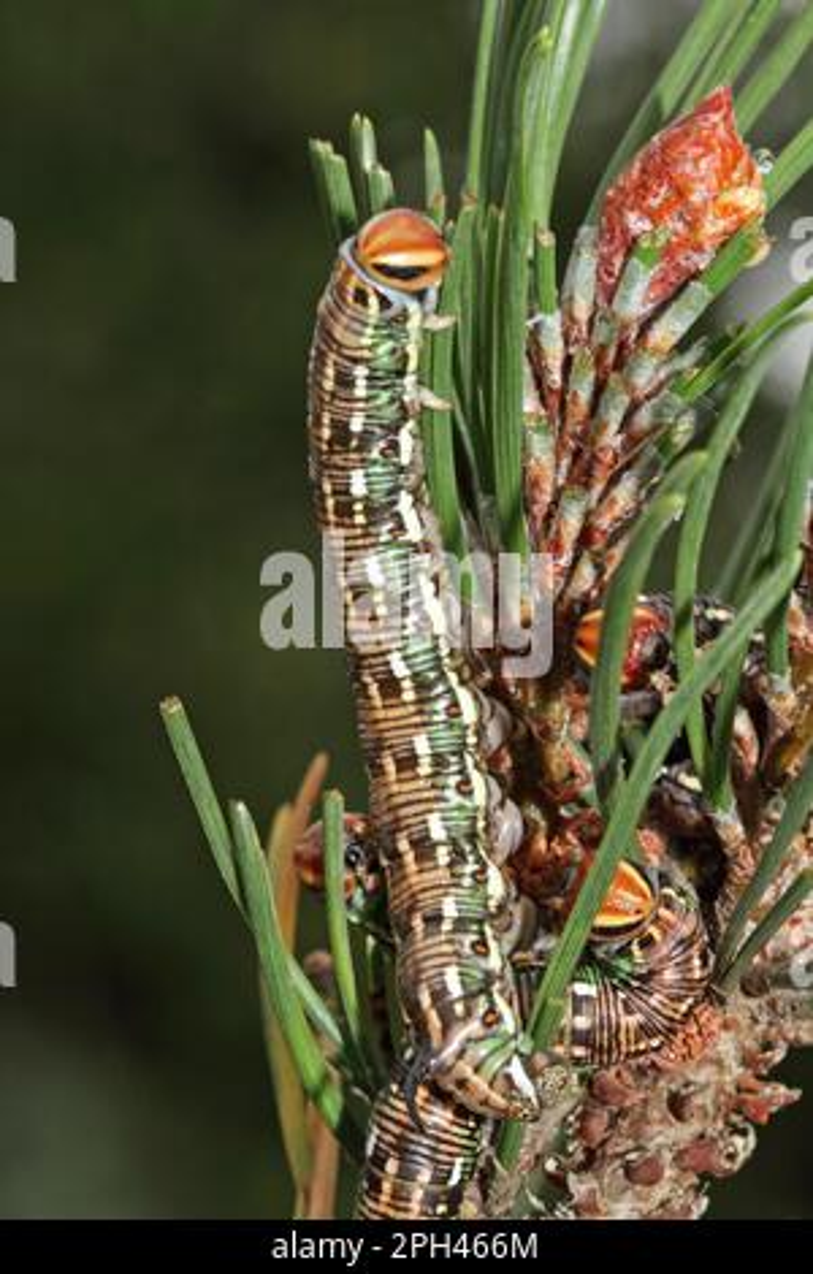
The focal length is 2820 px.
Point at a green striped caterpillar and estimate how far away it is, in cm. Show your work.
Position in the image: (415, 665)
Edge pixels: (359, 234), (481, 1112)
Size in pixels = sqrt((481 - 359)**2 + (1112 - 234)**2) = 886 px
True size ~ 6.7 cm
Depth = focal length * true size / size in pixels = 2820 * 6.7 / 886 = 21.3 cm
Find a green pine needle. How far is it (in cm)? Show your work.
Position in the image: (630, 822)
Edge pixels: (499, 1158), (798, 557)
Size in pixels = sqrt((798 - 499)**2 + (1158 - 557)**2) = 671 px
True size ~ 4.8 cm
Depth = focal length * true size / size in pixels = 2820 * 4.8 / 671 = 20.2 cm
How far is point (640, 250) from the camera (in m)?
0.21
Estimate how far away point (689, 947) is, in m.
0.21
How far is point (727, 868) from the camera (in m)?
0.22
